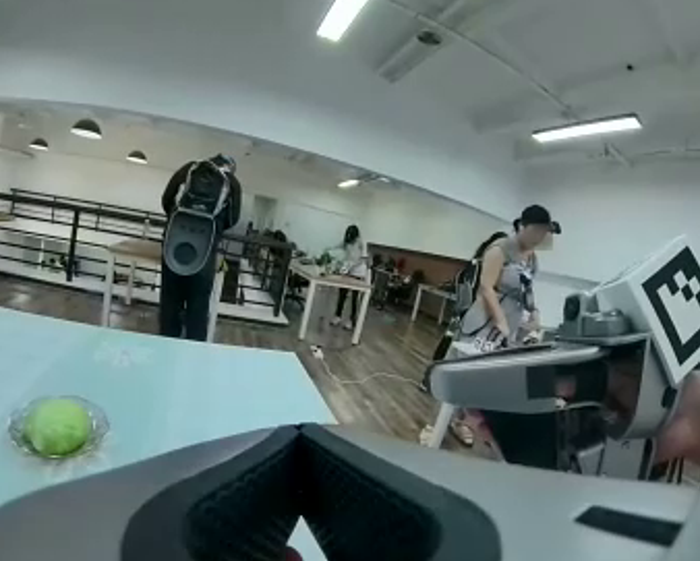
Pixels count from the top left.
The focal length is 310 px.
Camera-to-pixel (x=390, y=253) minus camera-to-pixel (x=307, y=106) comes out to 2.6 meters.
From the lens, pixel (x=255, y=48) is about 2.8 meters away.
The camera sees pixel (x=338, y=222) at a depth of 5.3 meters.
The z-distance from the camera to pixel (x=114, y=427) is 0.4 meters.
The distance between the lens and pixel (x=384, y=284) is 5.6 meters.
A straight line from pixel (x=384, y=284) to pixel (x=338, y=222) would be 1.4 meters long.
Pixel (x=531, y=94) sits 3.1 meters from the camera.
